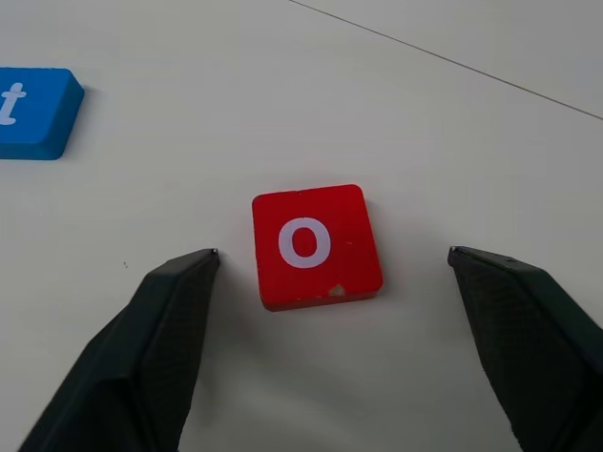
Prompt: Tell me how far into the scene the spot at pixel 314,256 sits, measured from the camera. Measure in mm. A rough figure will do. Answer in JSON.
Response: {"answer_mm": 99}

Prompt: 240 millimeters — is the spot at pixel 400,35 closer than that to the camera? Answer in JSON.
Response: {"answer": true}

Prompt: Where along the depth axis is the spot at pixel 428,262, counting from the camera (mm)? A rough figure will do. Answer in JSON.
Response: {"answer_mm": 109}

